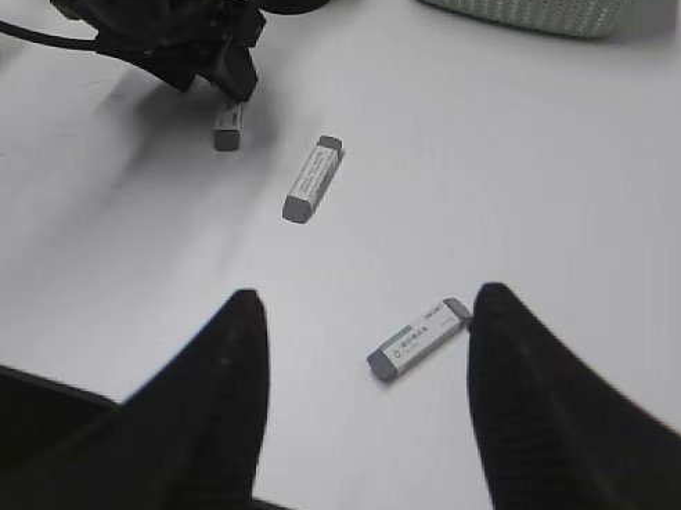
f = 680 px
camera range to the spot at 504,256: 379 mm
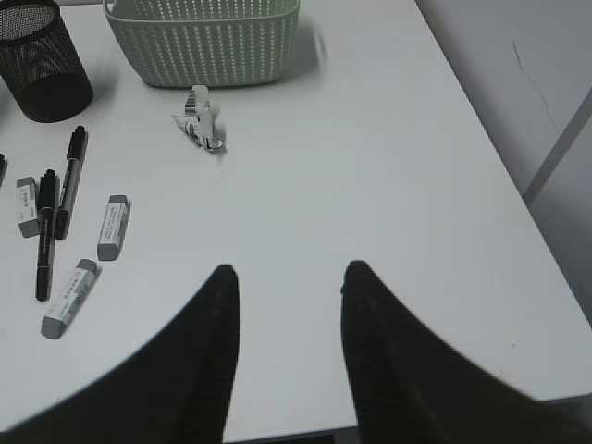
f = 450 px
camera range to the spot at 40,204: 397 mm
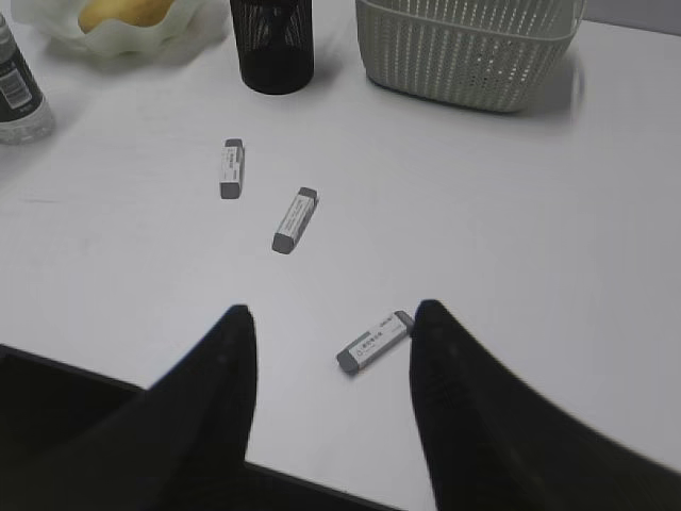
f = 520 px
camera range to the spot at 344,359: 339 mm
